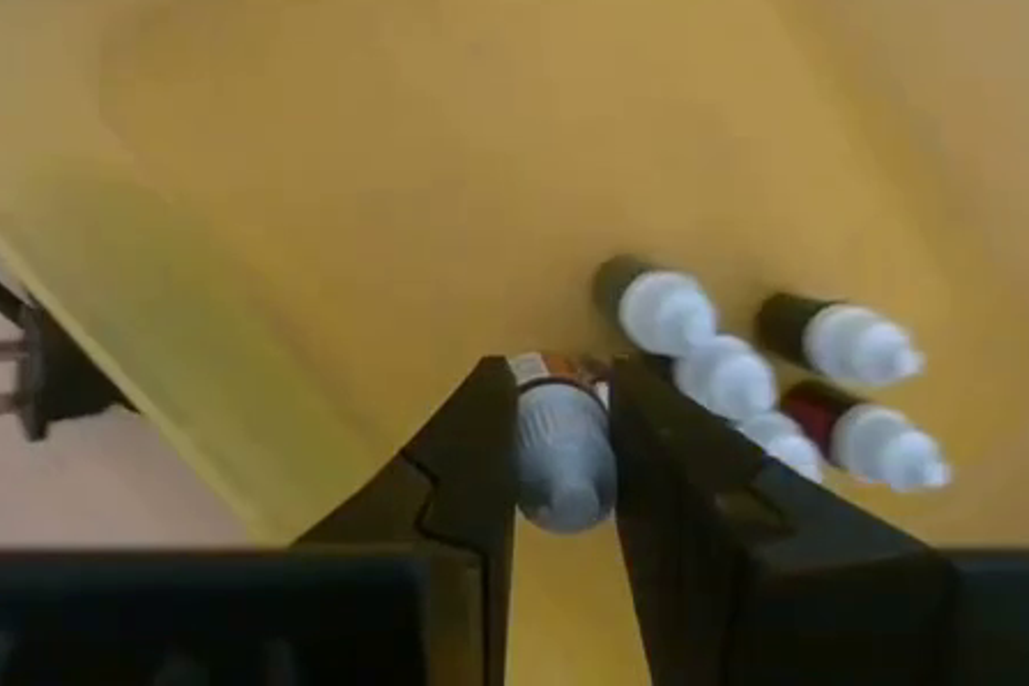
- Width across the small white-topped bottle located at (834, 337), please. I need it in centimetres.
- Around 1.8 centimetres
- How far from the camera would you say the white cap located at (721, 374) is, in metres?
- Around 0.160 metres
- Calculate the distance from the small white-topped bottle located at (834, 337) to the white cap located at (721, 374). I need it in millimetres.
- Around 33 millimetres
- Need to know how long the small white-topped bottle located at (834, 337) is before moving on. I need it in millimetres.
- Around 41 millimetres
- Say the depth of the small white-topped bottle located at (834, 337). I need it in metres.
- Around 0.172 metres
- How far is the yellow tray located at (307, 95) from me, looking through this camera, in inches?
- Around 7.0 inches
